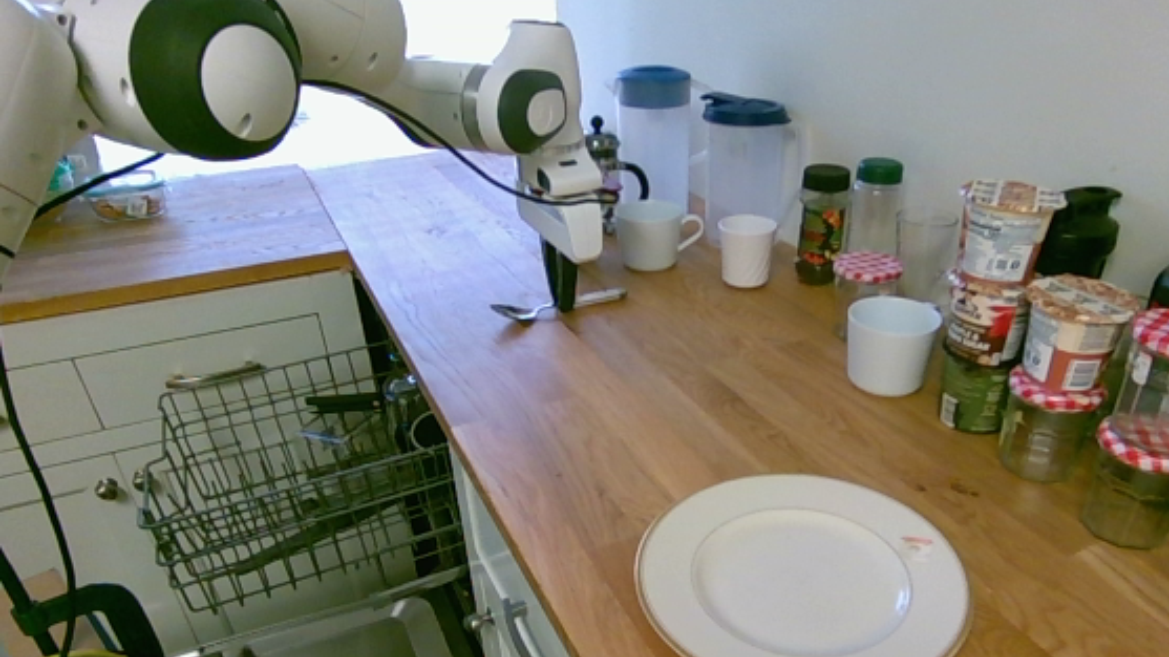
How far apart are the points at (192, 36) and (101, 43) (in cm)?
6.1
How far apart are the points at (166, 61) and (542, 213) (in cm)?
56.9
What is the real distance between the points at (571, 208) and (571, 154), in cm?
7.2
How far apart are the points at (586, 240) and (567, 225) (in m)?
0.029
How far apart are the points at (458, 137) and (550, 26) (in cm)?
15.8
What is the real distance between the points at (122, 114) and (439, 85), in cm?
40.3
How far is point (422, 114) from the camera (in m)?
0.875
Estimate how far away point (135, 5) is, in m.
0.485
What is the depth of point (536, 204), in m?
1.038
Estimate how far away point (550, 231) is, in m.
1.014
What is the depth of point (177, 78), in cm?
47.8
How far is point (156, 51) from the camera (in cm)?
47.4
